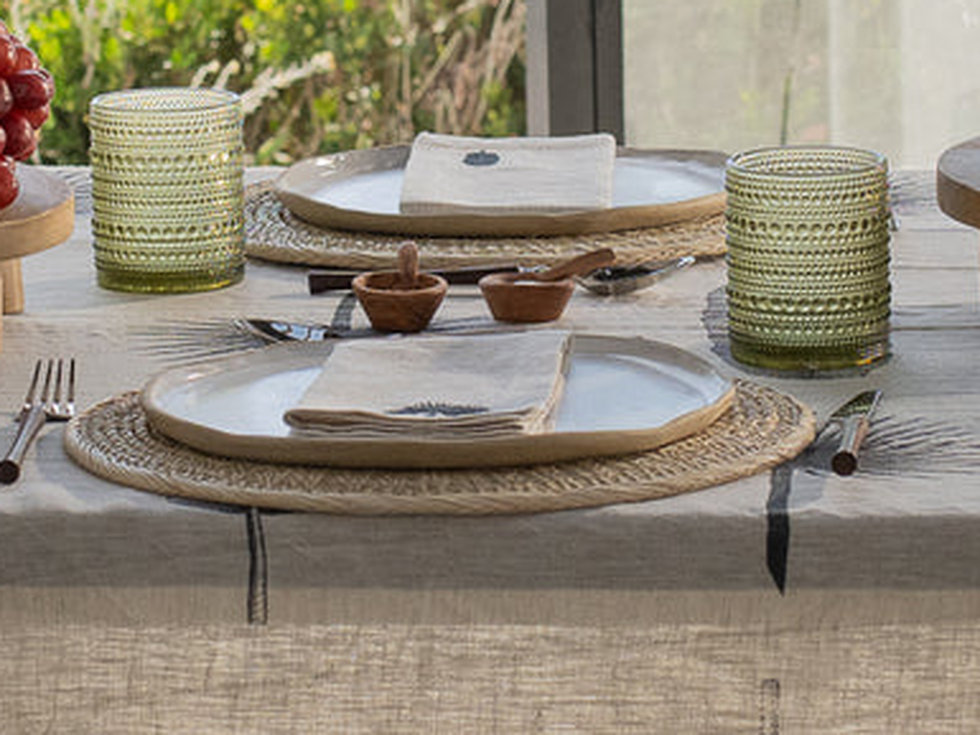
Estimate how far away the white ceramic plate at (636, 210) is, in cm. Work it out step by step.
Endpoints: (274, 201), (724, 193)
Physical size ≈ 24.6 cm
Size in the image = √((724 − 274)² + (201 − 193)²) = 450 px
Focal length ≈ 3450 px
Distance = focal length × physical size / size in the image = 3450 × 24.6 / 450 = 188.6 cm
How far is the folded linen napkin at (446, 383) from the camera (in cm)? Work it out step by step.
Endpoints: (297, 393), (561, 386)
Physical size ≈ 11.1 cm
Size in the image = √((561 − 297)² + (393 − 386)²) = 264 px
Distance = focal length × physical size / size in the image = 3450 × 11.1 / 264 = 145.1 cm
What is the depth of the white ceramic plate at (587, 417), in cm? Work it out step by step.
Endpoints: (140, 399), (732, 399)
Physical size ≈ 24.7 cm
Size in the image = 732 − 140 = 592 px
Distance = focal length × physical size / size in the image = 3450 × 24.7 / 592 = 143.9 cm
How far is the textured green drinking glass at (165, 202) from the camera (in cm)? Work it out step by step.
Endpoints: (165, 88), (165, 293)
Physical size ≈ 10.5 cm
Size in the image = 293 − 88 = 205 px
Distance = focal length × physical size / size in the image = 3450 × 10.5 / 205 = 176.7 cm
